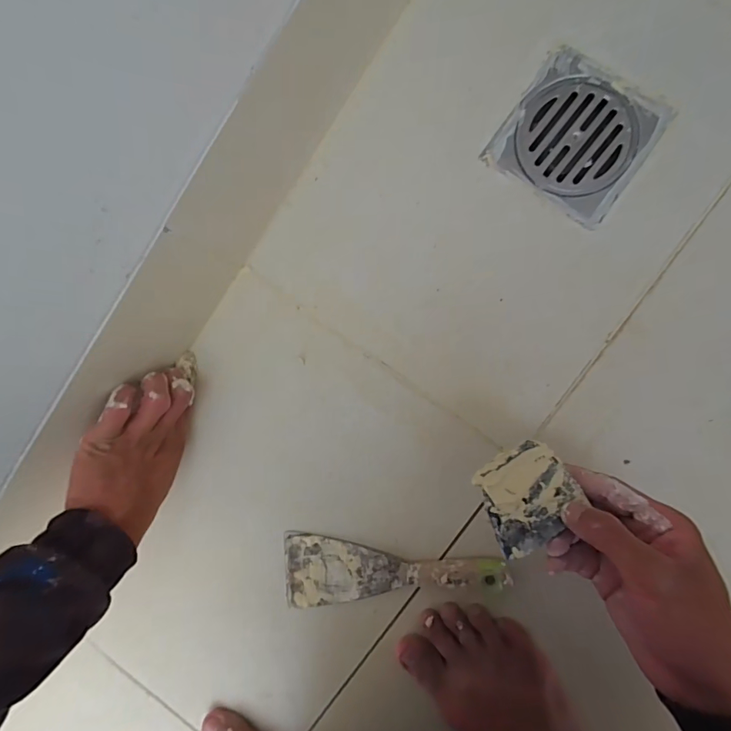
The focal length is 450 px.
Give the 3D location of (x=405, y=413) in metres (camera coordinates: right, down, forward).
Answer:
(0.037, 0.044, 0.416)

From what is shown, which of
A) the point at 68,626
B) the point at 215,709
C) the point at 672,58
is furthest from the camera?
the point at 215,709

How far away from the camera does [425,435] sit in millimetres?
416

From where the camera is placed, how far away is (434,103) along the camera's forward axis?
40.7cm

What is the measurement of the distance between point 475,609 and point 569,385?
0.215 m

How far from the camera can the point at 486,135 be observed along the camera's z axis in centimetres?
39.9

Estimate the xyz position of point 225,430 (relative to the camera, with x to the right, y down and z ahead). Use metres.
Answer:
(-0.134, 0.062, 0.435)

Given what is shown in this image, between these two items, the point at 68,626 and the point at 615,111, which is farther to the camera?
the point at 615,111

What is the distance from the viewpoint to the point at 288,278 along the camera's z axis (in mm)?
423

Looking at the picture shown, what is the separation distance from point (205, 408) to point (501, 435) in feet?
0.906

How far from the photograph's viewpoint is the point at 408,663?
398 millimetres

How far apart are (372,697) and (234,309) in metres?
0.404

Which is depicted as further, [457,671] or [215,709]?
[215,709]

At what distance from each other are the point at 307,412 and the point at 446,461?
5.35 inches

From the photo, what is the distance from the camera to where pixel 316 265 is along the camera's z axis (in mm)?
418

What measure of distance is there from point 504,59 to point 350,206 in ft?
0.600

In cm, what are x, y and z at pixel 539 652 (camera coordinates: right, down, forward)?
(15.0, 24.7, 39.0)

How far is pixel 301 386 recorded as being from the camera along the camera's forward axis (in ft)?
1.397

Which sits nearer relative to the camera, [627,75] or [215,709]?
[627,75]

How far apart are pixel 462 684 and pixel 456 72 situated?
1.750ft

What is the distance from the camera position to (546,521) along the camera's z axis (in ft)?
0.995

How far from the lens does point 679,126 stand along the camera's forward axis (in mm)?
373

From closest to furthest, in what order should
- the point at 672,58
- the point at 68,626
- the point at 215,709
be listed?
1. the point at 68,626
2. the point at 672,58
3. the point at 215,709
